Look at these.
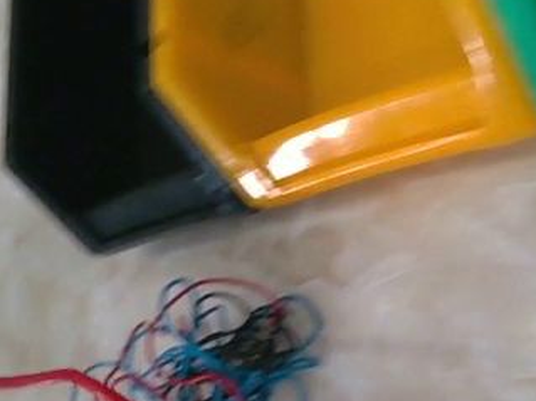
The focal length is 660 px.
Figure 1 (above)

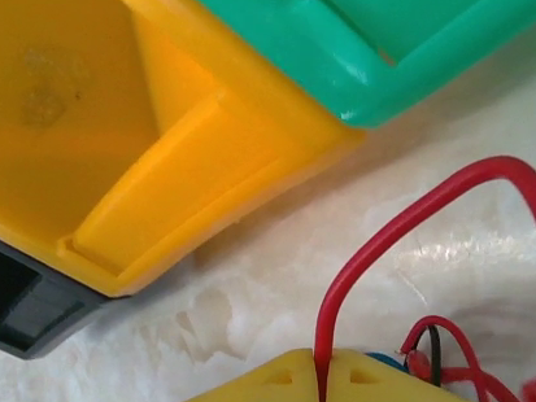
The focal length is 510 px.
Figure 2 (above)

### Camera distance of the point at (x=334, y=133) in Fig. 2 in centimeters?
9.8

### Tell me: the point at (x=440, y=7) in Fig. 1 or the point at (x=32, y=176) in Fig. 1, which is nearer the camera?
point at (x=440, y=7) in Fig. 1

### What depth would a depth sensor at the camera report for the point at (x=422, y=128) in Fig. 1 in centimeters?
21.2

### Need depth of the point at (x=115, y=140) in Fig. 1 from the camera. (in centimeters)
37.1

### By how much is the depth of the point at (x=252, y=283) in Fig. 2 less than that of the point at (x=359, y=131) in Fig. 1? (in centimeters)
4.9

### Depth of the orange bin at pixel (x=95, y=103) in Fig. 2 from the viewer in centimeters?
19.7

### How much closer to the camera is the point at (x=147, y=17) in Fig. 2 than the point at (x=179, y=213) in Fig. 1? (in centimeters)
20.6

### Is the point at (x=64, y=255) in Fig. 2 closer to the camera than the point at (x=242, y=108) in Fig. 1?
Yes

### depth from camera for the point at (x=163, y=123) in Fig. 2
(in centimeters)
20.5

